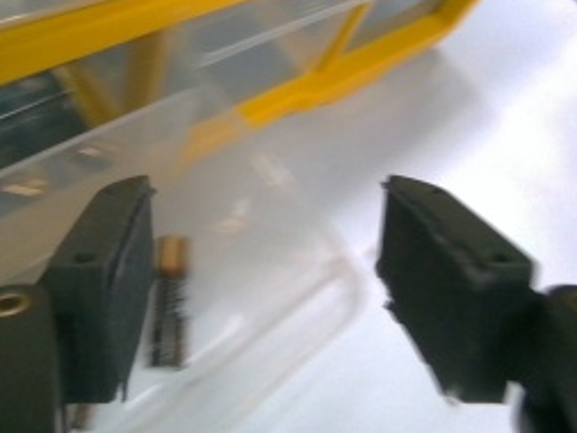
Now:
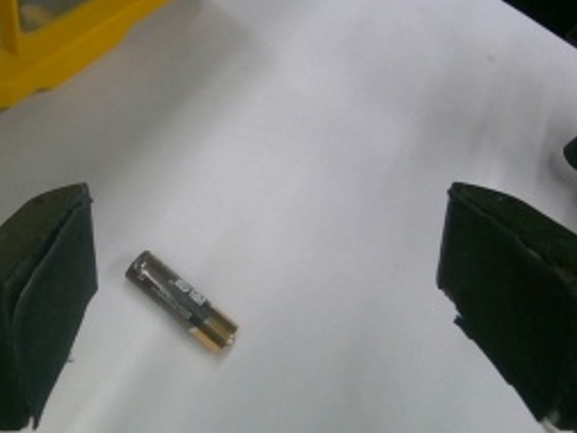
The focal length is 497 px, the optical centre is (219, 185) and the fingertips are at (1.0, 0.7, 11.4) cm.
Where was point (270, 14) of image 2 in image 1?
[496, 79]
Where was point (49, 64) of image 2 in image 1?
[341, 86]
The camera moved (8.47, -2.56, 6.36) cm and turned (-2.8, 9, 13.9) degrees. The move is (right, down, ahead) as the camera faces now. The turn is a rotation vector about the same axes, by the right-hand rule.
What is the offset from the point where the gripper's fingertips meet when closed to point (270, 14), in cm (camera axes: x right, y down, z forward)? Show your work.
In image 1: (496, 79)
Lens distortion: small
With the camera's turn undone = (496, 79) rotated by (2.8, -9, -13.9) degrees = (371, 10)
Disparity in x = 371 - 270 = 101 px
Pixels from centre = 371 - 219 = 152 px
Depth = (focal length × move right - pixels from centre × move ahead) / disparity = (497 × 8.47 - 152 × 6.36) / 101 = (4209.59 - 966.72) / 101 = 3242.87 / 101 = 32.1 cm
Right of the camera = (x - centre x) × depth / focal length = (270 - 219) × 32.1 / 497 = 3.3 cm
Down from the camera = (y - centre y) × depth / focal length = (14 - 185) × 32.1 / 497 = -11.0 cm
From the fingertips = (right, down, depth) - fingertips = (3.3, -11.0, 32.1) - (1.0, 0.7, 11.4) = (2.3, -11.7, 20.7) cm
Between the fingers? no
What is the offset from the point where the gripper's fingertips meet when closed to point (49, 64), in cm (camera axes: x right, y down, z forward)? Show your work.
In image 1: (341, 86)
Lens distortion: small
With the camera's turn undone = (341, 86) rotated by (2.8, -9, -13.9) degrees = (233, 46)
Disparity in x = 233 - 49 = 184 px
Pixels from centre = 233 - 219 = 14 px
Depth = (focal length × move right - pixels from centre × move ahead) / disparity = (497 × 8.47 - 14 × 6.36) / 184 = (4209.59 - 89.04) / 184 = 4120.55 / 184 = 22.4 cm
Right of the camera = (x - centre x) × depth / focal length = (49 - 219) × 22.4 / 497 = -7.7 cm
Down from the camera = (y - centre y) × depth / focal length = (64 - 185) × 22.4 / 497 = -5.5 cm
From the fingertips = (right, down, depth) - fingertips = (-7.7, -5.5, 22.4) - (1.0, 0.7, 11.4) = (-8.7, -6.2, 11.0) cm
Between the fingers? no
